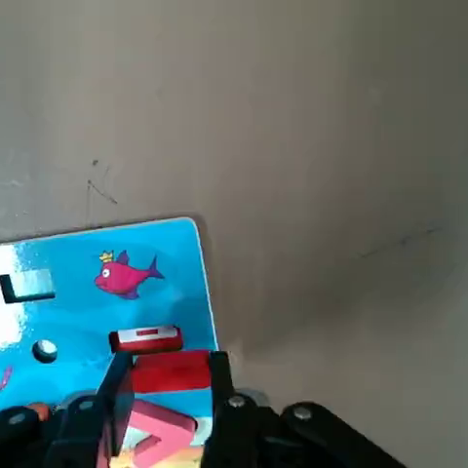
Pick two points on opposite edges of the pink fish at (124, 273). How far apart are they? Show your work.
True size ≈ 2.3 cm
Opposite edges: (99, 270), (152, 278)
Apparent size = √((152 − 99)² + (278 − 270)²) = 54 px
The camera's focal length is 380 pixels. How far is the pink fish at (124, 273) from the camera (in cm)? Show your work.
Depth = focal length × true size ÷ apparent size = 380 × 2.3 ÷ 54 = 16.2 cm
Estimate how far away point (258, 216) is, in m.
0.159
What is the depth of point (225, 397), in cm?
11.1
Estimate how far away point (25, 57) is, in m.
0.151
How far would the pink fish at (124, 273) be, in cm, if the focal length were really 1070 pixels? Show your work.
Depth = focal length × true size ÷ apparent size = 1070 × 2.3 ÷ 54 = 45.6 cm
